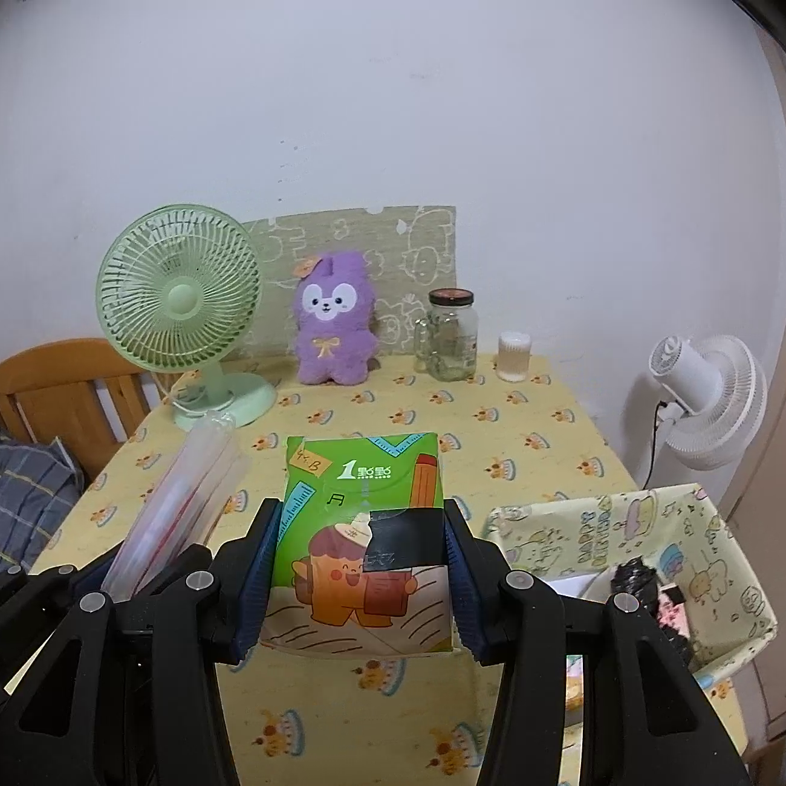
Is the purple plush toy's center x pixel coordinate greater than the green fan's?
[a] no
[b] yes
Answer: [b]
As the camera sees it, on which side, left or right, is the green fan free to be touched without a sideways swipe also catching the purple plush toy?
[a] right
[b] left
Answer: [b]
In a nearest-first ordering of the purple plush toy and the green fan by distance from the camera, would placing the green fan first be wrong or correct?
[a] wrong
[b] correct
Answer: [b]
